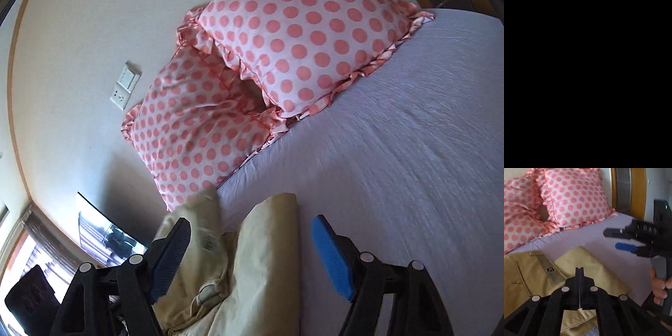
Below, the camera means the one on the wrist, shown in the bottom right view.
Prompt: What's the camera depth reading for the pants at [521, 285], in cm? Number only.
Response: 17.2

Prompt: Which is at a greater distance from the camera, the purple bed sheet at [610, 257] or the surface at [545, 206]?
Response: surface at [545, 206]

Prompt: What is the depth value of the surface at [640, 233], in cm? Number only.
Response: 12.2

Prompt: What's the camera depth reading for the surface at [529, 257], in cm? Number only.
Response: 24.5

Prompt: What distance separates the surface at [642, 281] from the camera, in cm? Number only.
Response: 21.2

Prompt: depth from camera for the surface at [566, 249]
Report lengths in cm. Number only.
Response: 33.3

Prompt: depth of the surface at [600, 259]
Report lengths in cm. Number only.
Response: 28.6

Prompt: The pants at [521, 285] is how far from the purple bed sheet at [610, 257], in cm? Number only.
Response: 26.2

